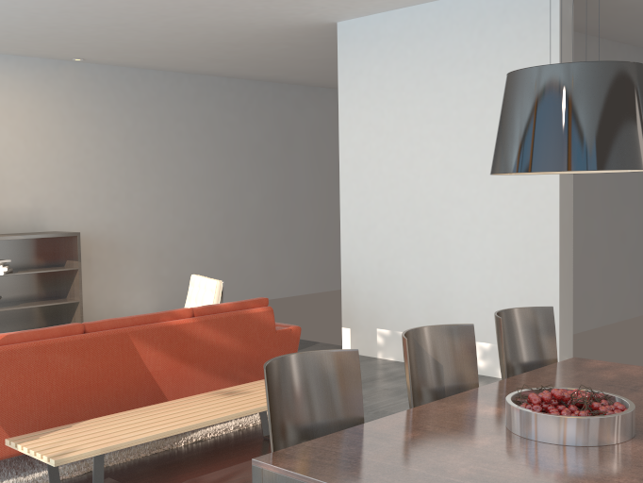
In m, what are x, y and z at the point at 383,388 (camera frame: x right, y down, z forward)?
(0.48, 1.16, 6.61)

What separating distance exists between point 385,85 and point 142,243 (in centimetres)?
434

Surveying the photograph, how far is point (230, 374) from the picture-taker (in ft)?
17.6

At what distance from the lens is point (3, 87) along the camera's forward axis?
359 inches

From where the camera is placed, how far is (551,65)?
273 cm

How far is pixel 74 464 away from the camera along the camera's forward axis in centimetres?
467

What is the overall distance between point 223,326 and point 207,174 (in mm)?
6275

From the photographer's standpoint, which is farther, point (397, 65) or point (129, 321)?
point (397, 65)

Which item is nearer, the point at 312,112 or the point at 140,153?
the point at 140,153

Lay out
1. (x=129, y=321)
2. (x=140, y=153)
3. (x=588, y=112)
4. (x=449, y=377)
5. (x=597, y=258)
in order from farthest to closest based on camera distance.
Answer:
(x=140, y=153) > (x=597, y=258) > (x=129, y=321) > (x=449, y=377) > (x=588, y=112)

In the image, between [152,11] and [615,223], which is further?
[615,223]

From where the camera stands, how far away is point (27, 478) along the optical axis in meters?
4.46

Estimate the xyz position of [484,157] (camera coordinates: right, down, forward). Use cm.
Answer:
(133, -69, 692)

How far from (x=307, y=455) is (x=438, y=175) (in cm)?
483

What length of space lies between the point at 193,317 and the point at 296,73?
6730mm

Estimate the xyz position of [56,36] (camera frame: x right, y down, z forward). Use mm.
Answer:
(-2633, -2035, 8186)

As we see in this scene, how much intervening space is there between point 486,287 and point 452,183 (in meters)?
0.92

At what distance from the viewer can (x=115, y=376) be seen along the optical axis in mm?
4701

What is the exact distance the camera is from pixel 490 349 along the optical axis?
697 cm

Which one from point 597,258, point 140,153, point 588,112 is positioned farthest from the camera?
point 140,153

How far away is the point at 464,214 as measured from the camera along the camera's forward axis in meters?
7.08

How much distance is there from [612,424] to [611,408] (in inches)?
5.0

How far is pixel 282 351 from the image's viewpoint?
5.68m
